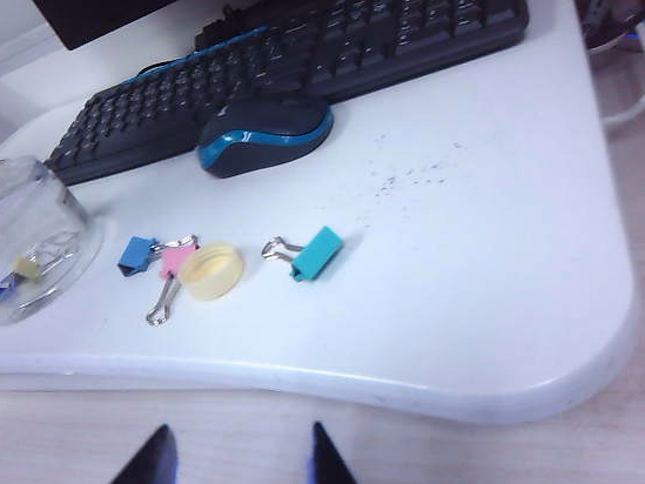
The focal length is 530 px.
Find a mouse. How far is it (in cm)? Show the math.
Location: (261, 130)
Edges: (198, 147), (330, 113)
Span in pixels = sqrt((330 - 198)**2 + (147 - 113)**2) = 136 px
Actual span ~ 9.2 cm
Depth = focal length * actual span / span in pixels = 530 * 9.2 / 136 = 35.9 cm
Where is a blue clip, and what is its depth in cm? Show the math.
Location: (141, 250)
Edges: (128, 275), (147, 240)
Span in pixels = sqrt((147 - 128)**2 + (275 - 240)**2) = 40 px
Actual span ~ 2.5 cm
Depth = focal length * actual span / span in pixels = 530 * 2.5 / 40 = 33.1 cm
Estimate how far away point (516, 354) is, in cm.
17.7
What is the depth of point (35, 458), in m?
0.334
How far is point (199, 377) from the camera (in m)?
0.249
